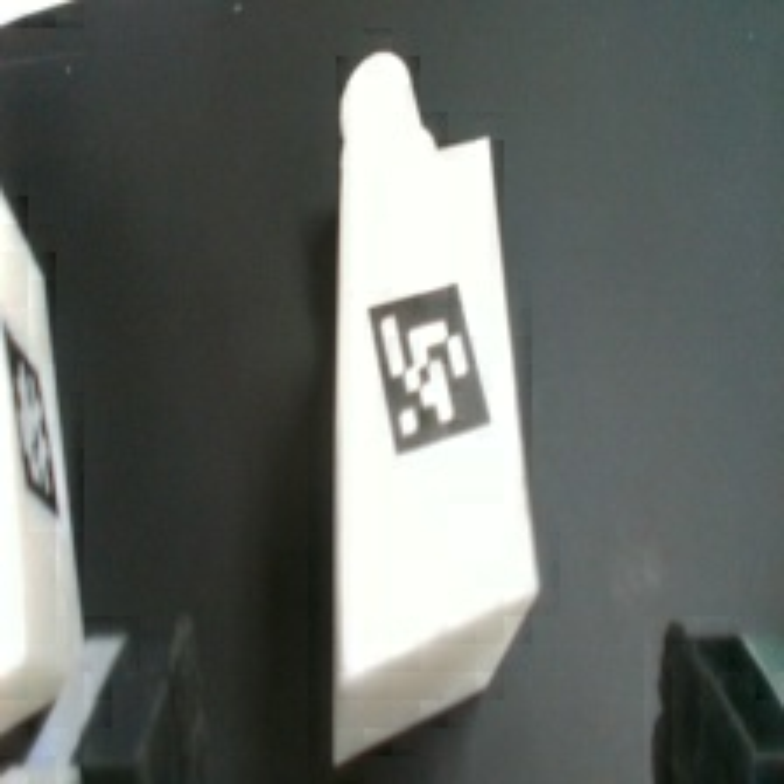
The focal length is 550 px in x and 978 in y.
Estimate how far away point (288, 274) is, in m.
0.15
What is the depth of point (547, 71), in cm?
19.1
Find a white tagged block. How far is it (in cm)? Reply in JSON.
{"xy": [435, 579], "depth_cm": 9.3}
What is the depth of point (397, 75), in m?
0.14
